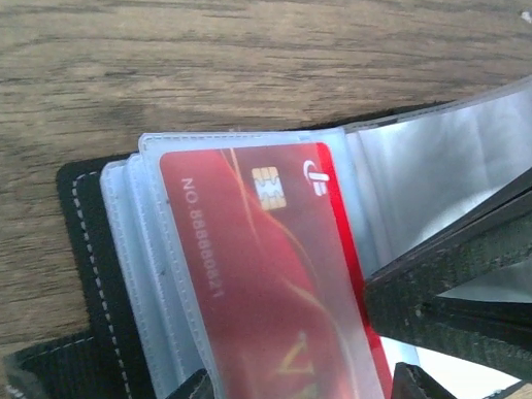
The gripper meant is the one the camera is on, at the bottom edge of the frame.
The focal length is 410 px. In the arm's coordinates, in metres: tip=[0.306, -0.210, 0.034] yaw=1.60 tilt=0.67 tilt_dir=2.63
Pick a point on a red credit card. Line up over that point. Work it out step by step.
Red credit card: at (258, 211)
Where the gripper would land: (305, 388)
Offset right in the image: about -0.013 m
Offset up in the image: about 0.042 m
Image right, in the arm's axes = (cos(yaw), sin(yaw)) = (cos(1.60), sin(1.60)) = (-0.029, 1.000)
Image up, in the arm's axes = (-sin(yaw), cos(yaw)) = (-1.000, -0.029)
Move = offset right * image right + offset up * image up = -0.013 * (-0.029, 1.000) + 0.042 * (-1.000, -0.029) = (-0.042, -0.014) m
Goal = tip + move = (0.306, -0.210) + (-0.042, -0.014) = (0.264, -0.224) m
Length of the move = sqrt((-0.042)^2 + (-0.014)^2) = 0.044 m
Already lined up (within 0.02 m)? 0.044 >= 0.02, so no
